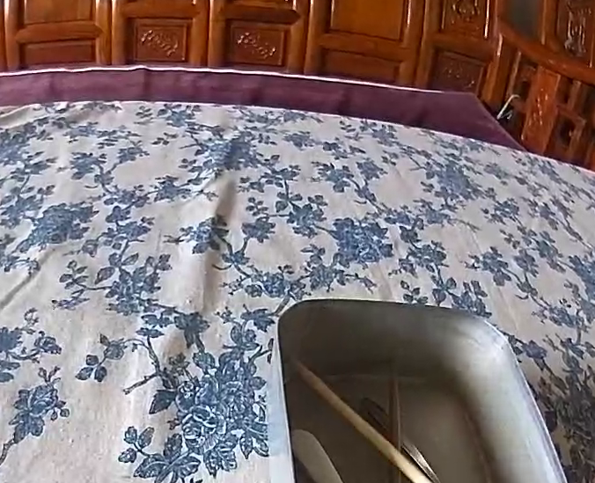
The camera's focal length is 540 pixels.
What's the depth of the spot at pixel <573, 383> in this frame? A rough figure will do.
about 33 cm
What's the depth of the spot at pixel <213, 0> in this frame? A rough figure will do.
about 116 cm
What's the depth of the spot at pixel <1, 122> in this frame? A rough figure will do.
about 55 cm
